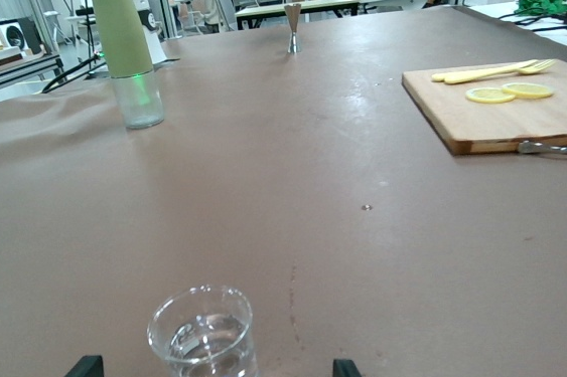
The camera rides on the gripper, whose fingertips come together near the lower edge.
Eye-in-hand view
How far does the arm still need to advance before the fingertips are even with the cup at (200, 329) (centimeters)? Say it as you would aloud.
four centimetres
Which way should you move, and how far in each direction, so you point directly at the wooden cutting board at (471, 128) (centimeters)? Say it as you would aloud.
right twenty-six centimetres and up fourteen centimetres
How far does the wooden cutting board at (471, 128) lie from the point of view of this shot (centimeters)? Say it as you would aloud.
forty-three centimetres
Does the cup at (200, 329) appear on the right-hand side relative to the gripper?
no
